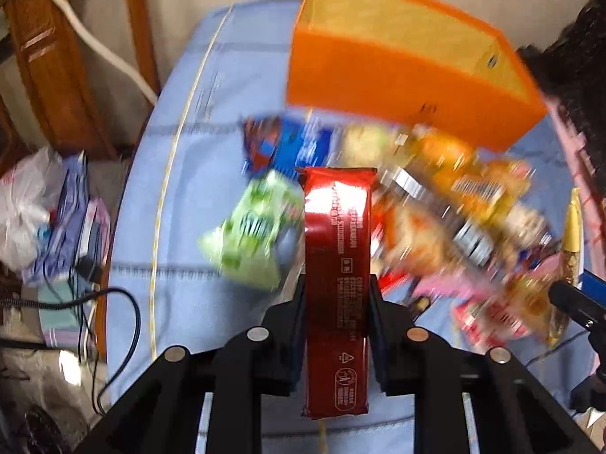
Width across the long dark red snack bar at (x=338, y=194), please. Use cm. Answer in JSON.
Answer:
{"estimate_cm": 2.4}
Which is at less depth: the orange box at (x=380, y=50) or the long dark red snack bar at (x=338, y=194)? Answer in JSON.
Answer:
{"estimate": "long dark red snack bar"}
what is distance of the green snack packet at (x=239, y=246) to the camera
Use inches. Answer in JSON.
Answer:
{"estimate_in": 9.3}
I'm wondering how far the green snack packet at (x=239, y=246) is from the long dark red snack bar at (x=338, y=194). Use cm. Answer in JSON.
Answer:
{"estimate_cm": 16.1}
